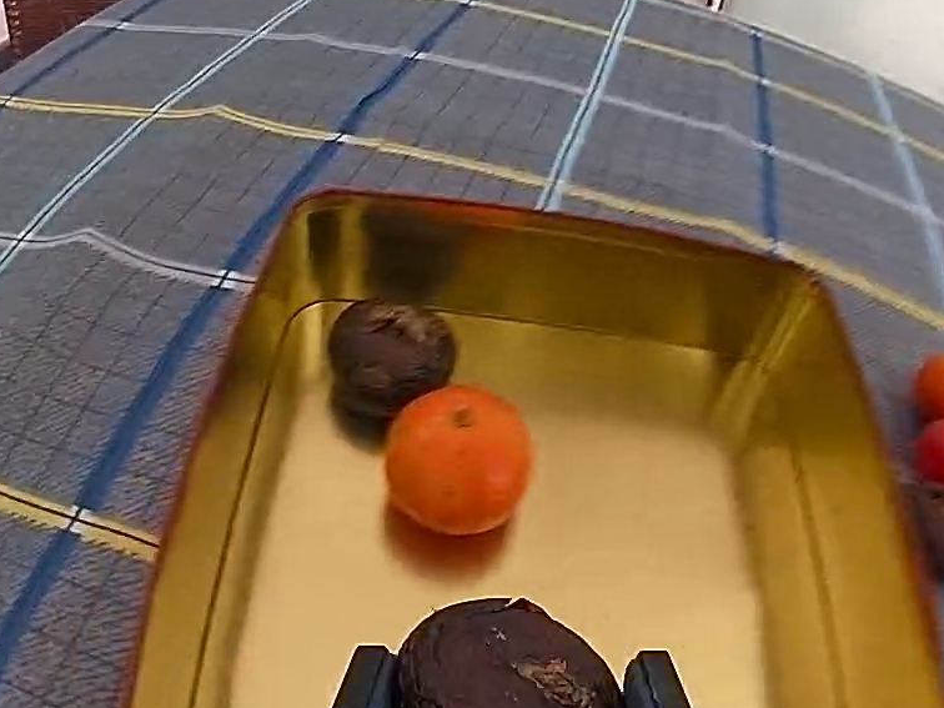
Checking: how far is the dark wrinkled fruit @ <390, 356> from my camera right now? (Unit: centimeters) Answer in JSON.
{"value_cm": 22}

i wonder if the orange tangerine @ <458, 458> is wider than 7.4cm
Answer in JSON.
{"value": false}

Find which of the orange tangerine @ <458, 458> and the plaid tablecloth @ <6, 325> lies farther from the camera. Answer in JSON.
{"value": "plaid tablecloth"}

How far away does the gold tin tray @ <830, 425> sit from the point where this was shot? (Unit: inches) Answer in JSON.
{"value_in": 9}

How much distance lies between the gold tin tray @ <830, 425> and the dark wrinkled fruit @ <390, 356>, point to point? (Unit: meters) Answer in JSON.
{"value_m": 0.14}

